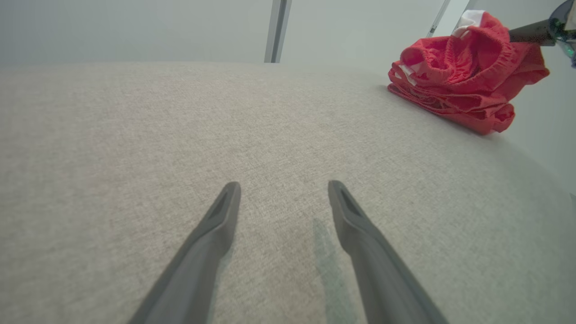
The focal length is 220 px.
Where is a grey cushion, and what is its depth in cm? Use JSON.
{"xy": [131, 136], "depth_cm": 13.6}
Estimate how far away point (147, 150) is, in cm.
12.9
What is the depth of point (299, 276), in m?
0.095
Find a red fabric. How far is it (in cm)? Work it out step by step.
Pixel: (477, 68)
Endpoints: (440, 116), (500, 23)
Size in the image = √((500 - 440)² + (116 - 23)²) = 111 px
Actual size ≈ 13.9 cm
Distance = focal length × actual size / size in the image = 220 × 13.9 / 111 = 27.5 cm
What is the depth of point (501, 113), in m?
0.290
